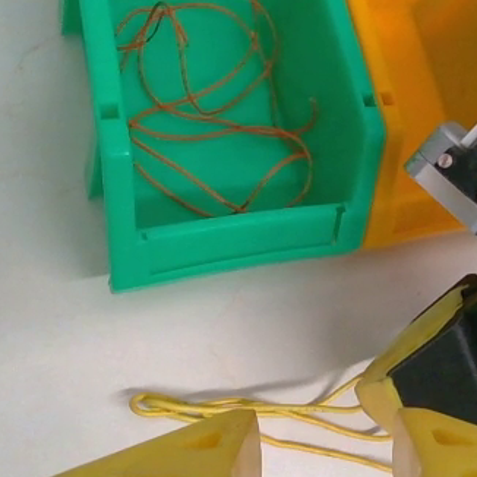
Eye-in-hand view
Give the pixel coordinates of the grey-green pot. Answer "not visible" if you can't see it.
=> not visible
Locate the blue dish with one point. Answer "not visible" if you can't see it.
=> not visible
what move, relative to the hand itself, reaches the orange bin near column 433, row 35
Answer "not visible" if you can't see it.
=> Right by 7.4 cm, then up by 1.9 cm, then forward by 33.1 cm
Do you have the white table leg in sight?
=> Nope
